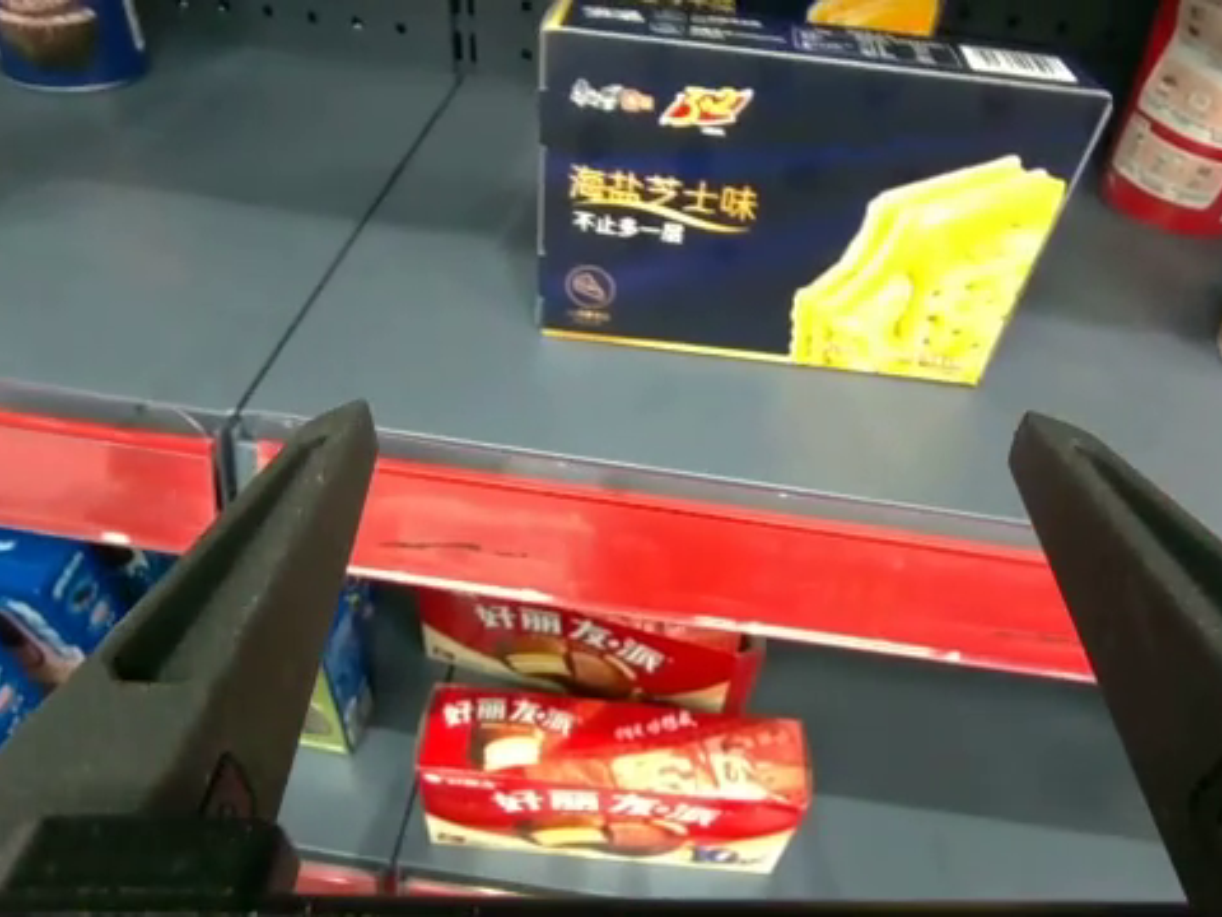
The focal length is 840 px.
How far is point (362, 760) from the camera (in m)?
0.621
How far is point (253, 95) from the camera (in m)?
0.426
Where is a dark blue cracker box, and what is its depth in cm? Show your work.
Location: (810, 227)
Opposite edges: (539, 147), (1063, 209)
Size in the image = √((1063 - 539)² + (209 - 147)²) = 528 px
Physical size ≈ 16.8 cm
Distance = focal length × physical size / size in the image = 840 × 16.8 / 528 = 26.7 cm
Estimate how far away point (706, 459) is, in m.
0.275
